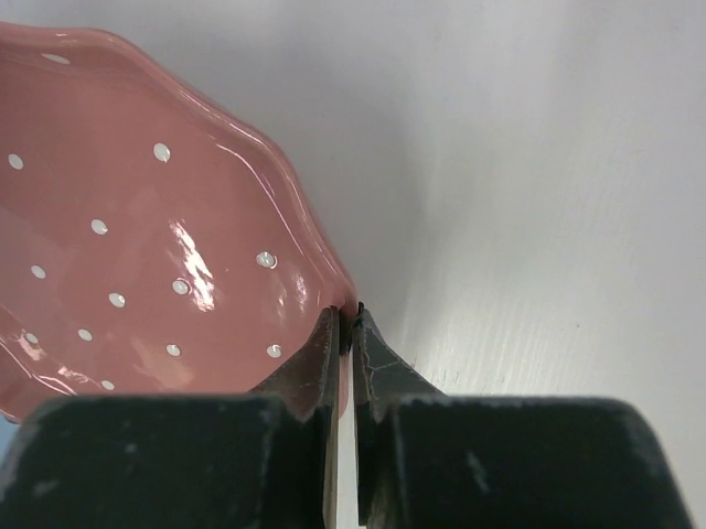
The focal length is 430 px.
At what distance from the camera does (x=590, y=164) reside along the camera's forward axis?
0.184 metres

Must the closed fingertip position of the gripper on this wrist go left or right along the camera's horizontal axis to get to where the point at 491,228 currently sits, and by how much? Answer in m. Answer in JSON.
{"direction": "right", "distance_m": 0.064}

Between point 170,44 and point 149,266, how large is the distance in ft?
0.322

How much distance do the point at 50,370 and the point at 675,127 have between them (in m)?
0.285

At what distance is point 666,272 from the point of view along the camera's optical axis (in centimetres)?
19.1

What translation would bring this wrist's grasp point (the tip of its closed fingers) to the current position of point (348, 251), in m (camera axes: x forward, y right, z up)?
(0.048, 0.000, 0.023)

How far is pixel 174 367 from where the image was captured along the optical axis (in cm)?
17.7

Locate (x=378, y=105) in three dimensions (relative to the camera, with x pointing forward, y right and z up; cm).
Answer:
(18.5, 1.1, 6.9)

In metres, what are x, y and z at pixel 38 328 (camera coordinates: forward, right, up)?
(0.177, -0.131, -0.026)

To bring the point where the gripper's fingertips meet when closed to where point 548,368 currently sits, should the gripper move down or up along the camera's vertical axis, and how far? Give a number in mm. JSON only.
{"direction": "down", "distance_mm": 32}

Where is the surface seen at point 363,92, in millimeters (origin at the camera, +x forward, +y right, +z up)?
(185, 5, 75)

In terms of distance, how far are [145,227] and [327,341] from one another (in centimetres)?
9.0

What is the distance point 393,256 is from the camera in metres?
0.197

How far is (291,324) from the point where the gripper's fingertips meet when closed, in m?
0.025

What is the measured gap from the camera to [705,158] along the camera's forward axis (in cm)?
18.1

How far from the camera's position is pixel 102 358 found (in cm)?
17.9

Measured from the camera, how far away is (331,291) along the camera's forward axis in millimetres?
152

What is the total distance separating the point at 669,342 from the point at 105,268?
247mm

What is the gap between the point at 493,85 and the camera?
18.1 cm

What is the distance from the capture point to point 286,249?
15.2 cm

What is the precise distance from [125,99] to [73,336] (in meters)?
0.100

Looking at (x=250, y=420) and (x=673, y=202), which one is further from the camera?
(x=673, y=202)

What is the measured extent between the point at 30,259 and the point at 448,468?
0.191 m

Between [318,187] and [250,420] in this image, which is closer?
[250,420]
